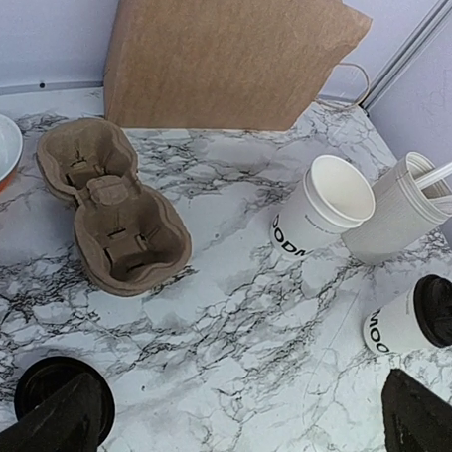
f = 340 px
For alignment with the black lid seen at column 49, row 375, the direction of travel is left.
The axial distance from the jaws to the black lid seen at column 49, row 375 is 10 cm.
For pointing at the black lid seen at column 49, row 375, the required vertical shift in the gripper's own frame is down.
